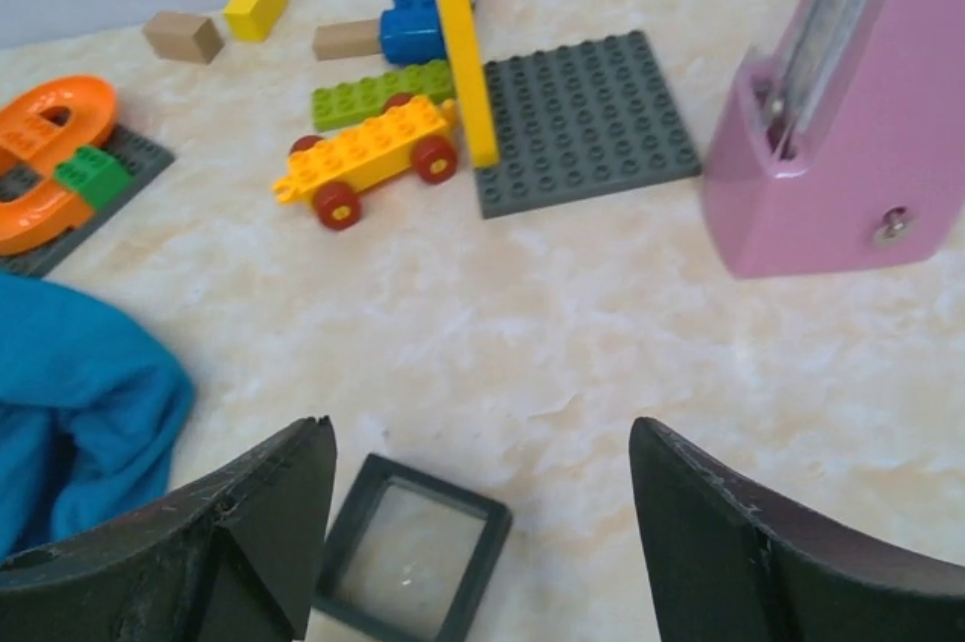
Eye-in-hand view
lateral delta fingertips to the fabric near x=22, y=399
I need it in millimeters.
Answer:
The side offset from the fingertips to the fabric near x=22, y=399 works out to 209 millimeters to the left.
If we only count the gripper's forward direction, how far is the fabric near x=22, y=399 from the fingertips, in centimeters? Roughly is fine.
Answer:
Moving straight along its axis, the tool tip reaches the level of the fabric near x=22, y=399 after 9 centimeters.
